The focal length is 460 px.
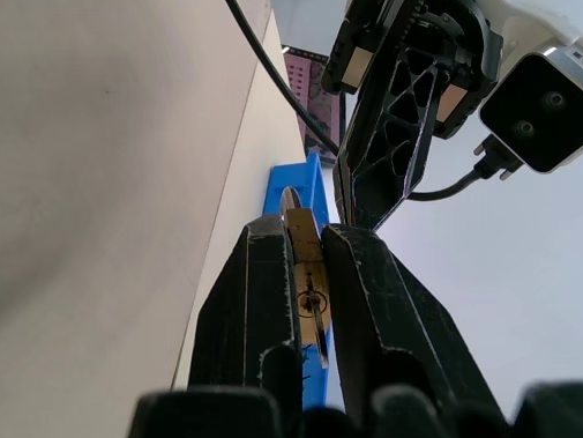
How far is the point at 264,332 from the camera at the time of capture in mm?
63

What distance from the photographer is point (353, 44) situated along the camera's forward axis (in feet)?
0.538

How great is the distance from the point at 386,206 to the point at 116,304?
0.174 m

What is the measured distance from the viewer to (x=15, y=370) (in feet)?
0.592

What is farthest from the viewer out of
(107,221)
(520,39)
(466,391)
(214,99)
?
(214,99)

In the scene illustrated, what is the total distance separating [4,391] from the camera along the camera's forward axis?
0.175m

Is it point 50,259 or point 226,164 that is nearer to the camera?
point 50,259

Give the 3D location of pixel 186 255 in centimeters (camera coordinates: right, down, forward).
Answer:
(-7.9, 2.8, 34.2)

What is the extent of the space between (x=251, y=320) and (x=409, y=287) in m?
0.026

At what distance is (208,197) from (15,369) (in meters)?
0.225

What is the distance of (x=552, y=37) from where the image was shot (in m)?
0.174

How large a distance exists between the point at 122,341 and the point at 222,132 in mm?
224

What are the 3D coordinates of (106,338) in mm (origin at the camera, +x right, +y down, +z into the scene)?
(-99, 64, 240)

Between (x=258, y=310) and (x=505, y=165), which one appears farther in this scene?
(x=505, y=165)

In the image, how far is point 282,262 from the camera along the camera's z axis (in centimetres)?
7.4

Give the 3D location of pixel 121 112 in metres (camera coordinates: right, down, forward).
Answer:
(-0.096, -0.060, 0.251)

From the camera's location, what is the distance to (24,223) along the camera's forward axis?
18.3 centimetres

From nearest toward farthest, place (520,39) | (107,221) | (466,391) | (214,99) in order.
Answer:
1. (466,391)
2. (520,39)
3. (107,221)
4. (214,99)

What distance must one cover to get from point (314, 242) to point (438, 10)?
4.45 inches

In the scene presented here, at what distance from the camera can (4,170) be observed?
17.2 cm

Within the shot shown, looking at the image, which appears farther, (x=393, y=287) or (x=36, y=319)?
(x=36, y=319)

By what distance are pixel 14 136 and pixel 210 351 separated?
15.9 centimetres

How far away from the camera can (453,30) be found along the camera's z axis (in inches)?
6.49
